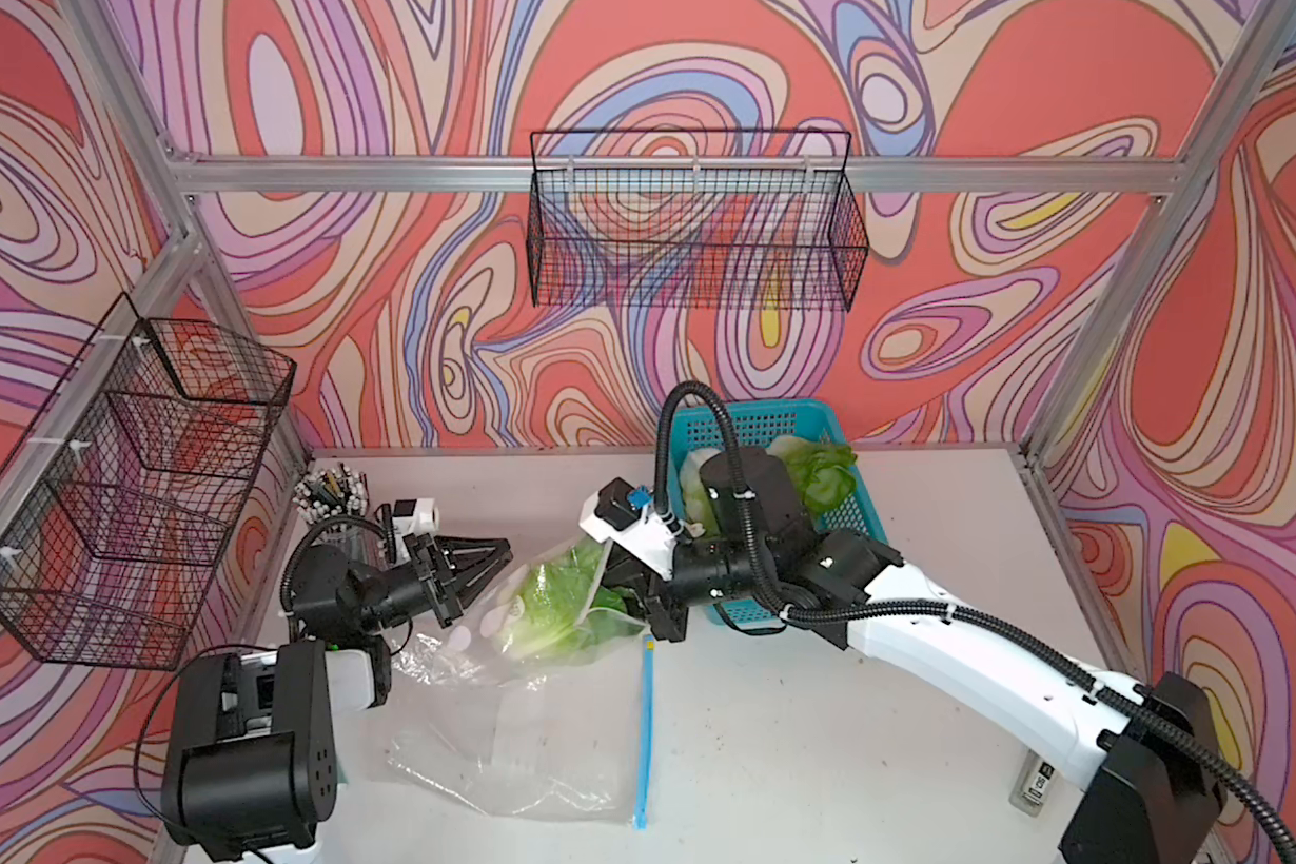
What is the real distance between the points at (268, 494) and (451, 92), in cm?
63.7
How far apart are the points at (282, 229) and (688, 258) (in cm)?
51.9
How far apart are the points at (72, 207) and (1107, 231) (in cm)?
118.8
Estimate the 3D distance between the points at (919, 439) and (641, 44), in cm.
73.5
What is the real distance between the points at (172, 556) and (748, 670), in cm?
65.6
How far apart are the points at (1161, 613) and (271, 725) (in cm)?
102.6
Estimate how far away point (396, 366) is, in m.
1.141
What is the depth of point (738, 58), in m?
0.848
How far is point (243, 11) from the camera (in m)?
0.794
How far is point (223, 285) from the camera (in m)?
1.007
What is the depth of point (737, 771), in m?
0.902
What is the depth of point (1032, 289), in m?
1.052
